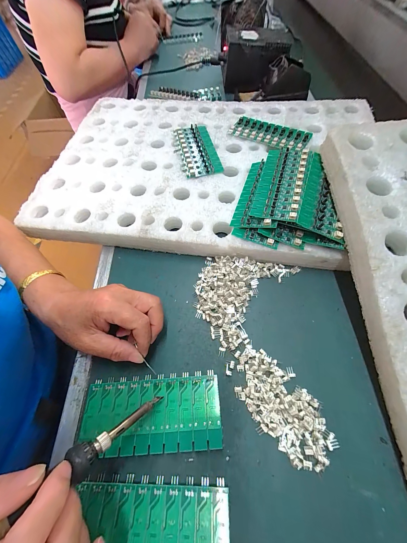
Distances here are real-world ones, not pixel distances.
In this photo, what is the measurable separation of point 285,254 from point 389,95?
0.510 meters

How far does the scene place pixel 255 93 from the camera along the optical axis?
1.633 feet

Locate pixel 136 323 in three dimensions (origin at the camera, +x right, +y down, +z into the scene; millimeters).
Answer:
(-67, 52, 214)

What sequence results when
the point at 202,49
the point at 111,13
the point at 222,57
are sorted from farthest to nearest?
1. the point at 202,49
2. the point at 111,13
3. the point at 222,57

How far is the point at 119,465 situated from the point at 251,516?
12.6cm

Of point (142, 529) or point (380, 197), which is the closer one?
point (142, 529)

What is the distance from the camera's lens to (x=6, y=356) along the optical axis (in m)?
0.218

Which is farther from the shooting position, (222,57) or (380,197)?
(222,57)

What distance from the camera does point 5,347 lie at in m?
0.218

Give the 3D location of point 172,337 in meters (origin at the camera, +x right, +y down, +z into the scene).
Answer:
(-0.038, 0.081, 0.266)

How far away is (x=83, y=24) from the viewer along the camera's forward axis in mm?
528

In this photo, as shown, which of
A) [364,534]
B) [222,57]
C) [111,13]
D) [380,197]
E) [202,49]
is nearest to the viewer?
[364,534]

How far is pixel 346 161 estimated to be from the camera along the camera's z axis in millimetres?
255

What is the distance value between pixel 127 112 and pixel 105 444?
555mm

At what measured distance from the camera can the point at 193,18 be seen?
810mm

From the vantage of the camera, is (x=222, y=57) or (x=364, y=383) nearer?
(x=364, y=383)

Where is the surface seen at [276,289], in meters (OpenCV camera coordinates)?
(0.098, 0.024, 0.286)

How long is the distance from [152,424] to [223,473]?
79 millimetres

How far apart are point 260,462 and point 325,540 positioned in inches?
2.69

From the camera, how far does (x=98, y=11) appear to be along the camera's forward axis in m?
0.558

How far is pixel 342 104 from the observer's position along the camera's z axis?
0.423m

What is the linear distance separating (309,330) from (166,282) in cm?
19.4

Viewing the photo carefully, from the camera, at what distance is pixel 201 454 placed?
8.20 inches
